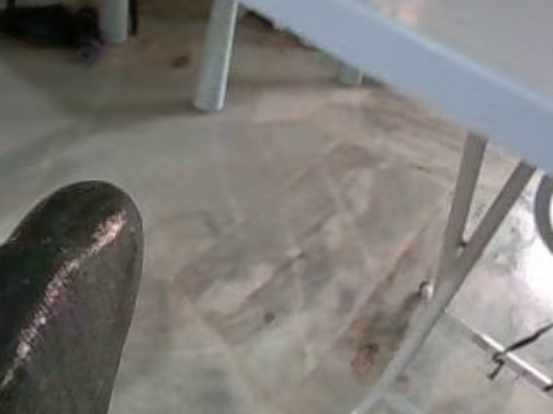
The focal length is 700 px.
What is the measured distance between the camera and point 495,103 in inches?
16.71

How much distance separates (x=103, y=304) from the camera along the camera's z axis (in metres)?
0.087

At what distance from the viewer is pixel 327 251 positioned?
1443mm

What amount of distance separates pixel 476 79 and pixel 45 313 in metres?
0.397

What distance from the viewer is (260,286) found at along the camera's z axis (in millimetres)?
1319

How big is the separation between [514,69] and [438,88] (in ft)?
0.164

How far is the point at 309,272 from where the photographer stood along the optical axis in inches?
54.30

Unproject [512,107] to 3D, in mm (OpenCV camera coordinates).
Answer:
(145, -61, 418)

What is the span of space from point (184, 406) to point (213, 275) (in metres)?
0.298

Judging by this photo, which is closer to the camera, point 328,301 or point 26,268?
point 26,268

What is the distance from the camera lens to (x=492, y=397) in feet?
3.983

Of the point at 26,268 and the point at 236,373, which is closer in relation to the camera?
the point at 26,268

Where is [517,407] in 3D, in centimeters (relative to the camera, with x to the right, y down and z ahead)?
(41.9, 34.8, 120.4)

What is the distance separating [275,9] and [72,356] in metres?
0.469

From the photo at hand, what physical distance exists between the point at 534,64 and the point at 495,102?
55 millimetres

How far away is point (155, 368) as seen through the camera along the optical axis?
112.0 cm

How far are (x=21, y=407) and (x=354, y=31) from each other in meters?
0.443

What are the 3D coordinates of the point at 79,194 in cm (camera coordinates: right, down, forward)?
(-2.7, -0.2, 9.9)

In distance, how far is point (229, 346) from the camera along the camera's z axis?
1188 millimetres

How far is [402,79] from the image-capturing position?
0.461 meters
